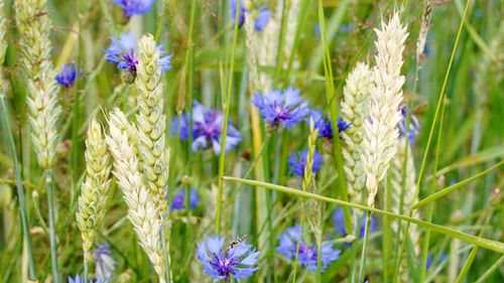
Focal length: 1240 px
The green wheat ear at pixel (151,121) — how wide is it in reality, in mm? Maybe 12 mm.
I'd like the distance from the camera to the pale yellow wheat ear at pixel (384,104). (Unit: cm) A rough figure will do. It's about 54 cm away.
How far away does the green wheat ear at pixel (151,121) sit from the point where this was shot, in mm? 544 mm from the camera.
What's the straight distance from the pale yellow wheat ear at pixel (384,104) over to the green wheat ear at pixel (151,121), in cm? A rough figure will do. roughly 10 cm
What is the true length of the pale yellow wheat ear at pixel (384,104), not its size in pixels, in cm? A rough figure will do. Estimated 8 cm.
